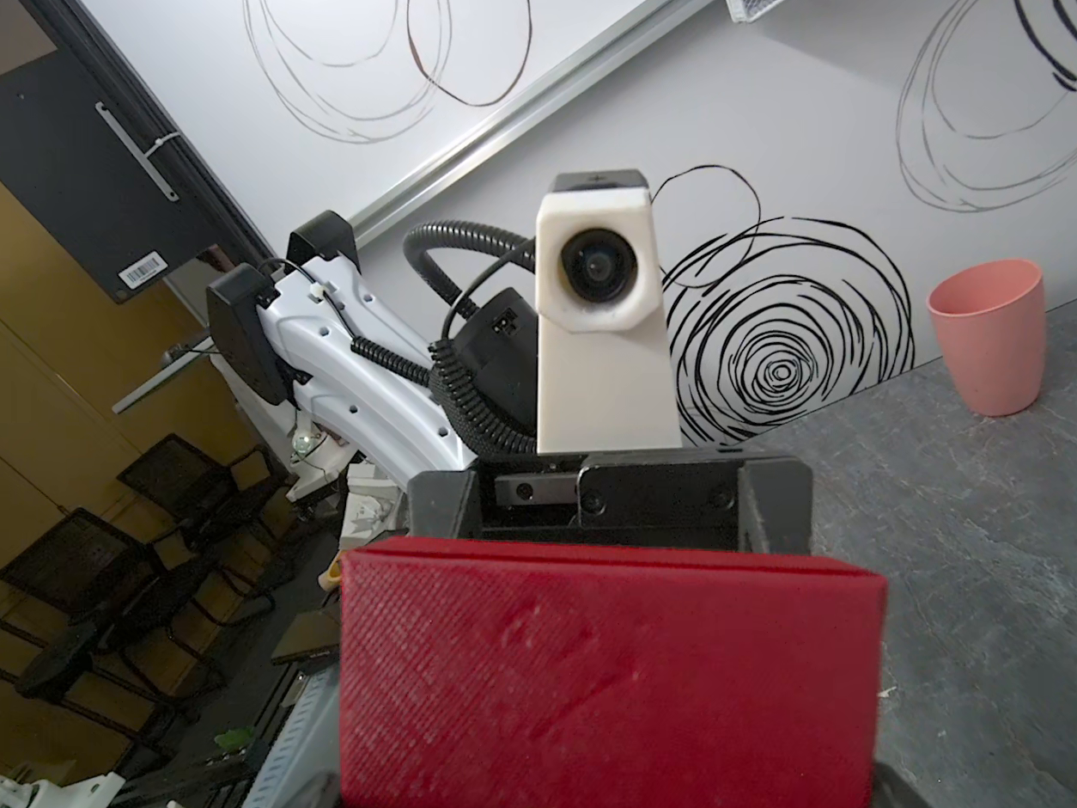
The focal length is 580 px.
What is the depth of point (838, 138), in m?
0.56
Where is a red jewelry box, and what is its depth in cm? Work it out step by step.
Location: (606, 715)
Opposite edges: (340, 759), (870, 774)
Apparent size = √((870 − 340)² + (774 − 759)²) = 530 px
Physical size ≈ 7.5 cm
Distance = focal length × physical size ÷ apparent size = 580 × 7.5 ÷ 530 = 8.2 cm
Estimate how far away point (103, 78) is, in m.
0.56
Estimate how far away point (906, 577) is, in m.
0.43
